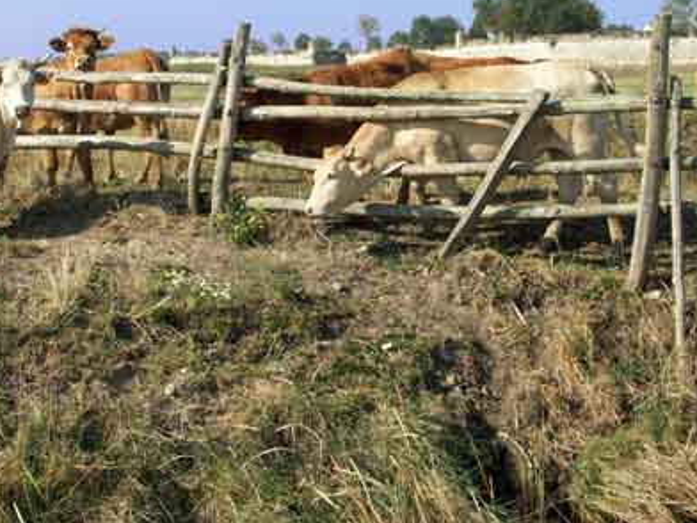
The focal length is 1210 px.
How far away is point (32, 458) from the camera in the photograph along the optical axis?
690 cm

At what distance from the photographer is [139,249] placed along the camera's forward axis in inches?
365

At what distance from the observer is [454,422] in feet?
25.6

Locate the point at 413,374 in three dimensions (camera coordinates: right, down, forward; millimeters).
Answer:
(428, 745, 7981)

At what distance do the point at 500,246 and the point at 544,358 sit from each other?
1.70m

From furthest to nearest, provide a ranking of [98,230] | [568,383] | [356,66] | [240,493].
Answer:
1. [356,66]
2. [98,230]
3. [568,383]
4. [240,493]

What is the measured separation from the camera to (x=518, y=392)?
810 centimetres

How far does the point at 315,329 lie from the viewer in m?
8.29

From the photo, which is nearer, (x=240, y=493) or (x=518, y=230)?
(x=240, y=493)

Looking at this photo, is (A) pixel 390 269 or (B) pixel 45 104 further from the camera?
(B) pixel 45 104

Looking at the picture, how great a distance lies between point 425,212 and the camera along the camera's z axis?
9658 mm

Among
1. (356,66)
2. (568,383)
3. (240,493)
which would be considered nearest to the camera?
(240,493)

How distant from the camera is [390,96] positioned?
32.0 ft

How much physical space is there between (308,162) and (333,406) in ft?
10.2

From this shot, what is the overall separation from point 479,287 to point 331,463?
86.5 inches

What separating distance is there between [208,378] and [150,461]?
2.75ft

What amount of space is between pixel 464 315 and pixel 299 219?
6.24ft

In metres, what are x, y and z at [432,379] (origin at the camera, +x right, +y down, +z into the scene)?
(0.56, 0.79, 8.09)

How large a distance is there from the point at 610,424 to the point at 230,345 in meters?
2.57

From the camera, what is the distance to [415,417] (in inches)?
297

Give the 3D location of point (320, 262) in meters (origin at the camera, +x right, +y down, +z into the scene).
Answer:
(-0.21, 0.01, 9.26)

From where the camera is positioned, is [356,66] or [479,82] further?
[356,66]

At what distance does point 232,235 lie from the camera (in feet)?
31.3
